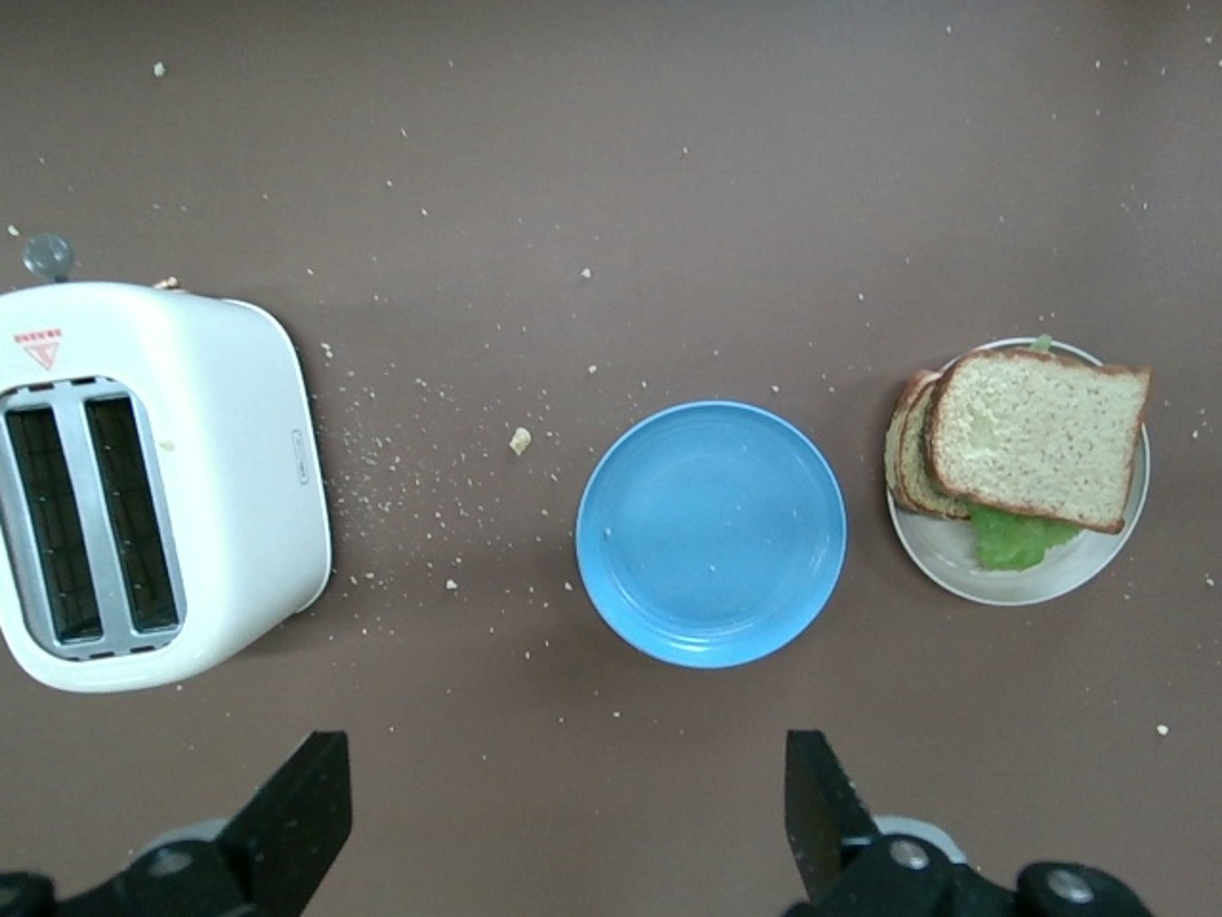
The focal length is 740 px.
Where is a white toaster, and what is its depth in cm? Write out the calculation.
Location: (163, 505)
Endpoints: (165, 291), (165, 682)
Span in pixels = 682 − 291 = 391 px
Physical span ≈ 21.2 cm
Distance from the camera = focal length × physical span ÷ span in pixels = 740 × 21.2 ÷ 391 = 40.1 cm
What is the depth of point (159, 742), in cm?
56.9
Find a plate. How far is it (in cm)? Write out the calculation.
Location: (711, 516)
Endpoints: (615, 630), (807, 439)
Span in pixels = √((807 − 615)² + (630 − 439)²) = 271 px
Physical span ≈ 19.8 cm
Distance from the camera = focal length × physical span ÷ span in pixels = 740 × 19.8 ÷ 271 = 54.1 cm
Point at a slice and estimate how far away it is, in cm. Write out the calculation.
Location: (1033, 430)
Endpoints: (929, 414), (1132, 452)
Span in pixels = √((1132 − 929)² + (452 − 414)²) = 207 px
Physical span ≈ 14.0 cm
Distance from the camera = focal length × physical span ÷ span in pixels = 740 × 14.0 ÷ 207 = 50.0 cm
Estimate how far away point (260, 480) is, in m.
0.444
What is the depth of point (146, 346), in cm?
37.9
